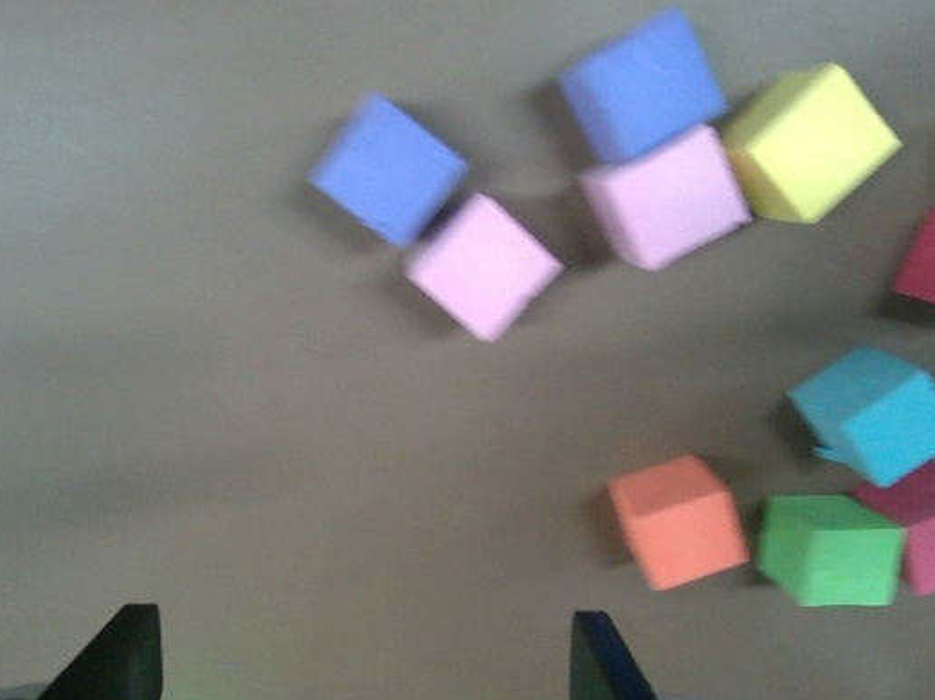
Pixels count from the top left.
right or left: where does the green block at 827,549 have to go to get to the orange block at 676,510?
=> left
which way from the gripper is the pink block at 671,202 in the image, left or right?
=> right
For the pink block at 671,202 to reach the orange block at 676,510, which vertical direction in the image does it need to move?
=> down
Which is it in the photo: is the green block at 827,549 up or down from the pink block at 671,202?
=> down
